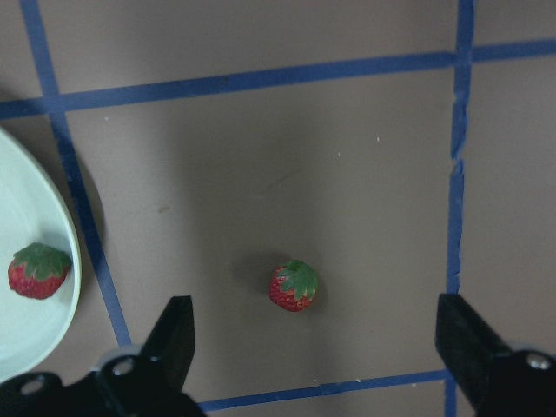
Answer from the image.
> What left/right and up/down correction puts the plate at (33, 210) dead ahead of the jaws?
0.168 m to the left and 0.018 m up to line up with the plate at (33, 210).
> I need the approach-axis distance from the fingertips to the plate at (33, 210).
That'd be 0.091 m.
